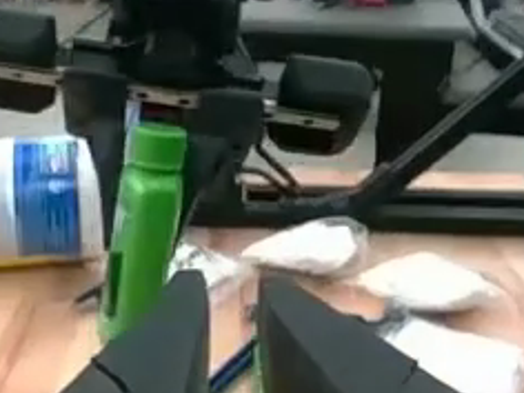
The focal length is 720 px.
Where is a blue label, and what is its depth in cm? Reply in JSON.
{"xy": [45, 158], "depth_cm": 58.4}
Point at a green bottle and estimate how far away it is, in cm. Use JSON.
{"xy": [149, 185], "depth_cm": 28.6}
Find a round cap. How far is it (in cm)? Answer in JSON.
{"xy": [158, 138], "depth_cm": 28.7}
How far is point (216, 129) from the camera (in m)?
0.327
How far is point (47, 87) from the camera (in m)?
0.357
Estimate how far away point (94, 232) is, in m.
0.592
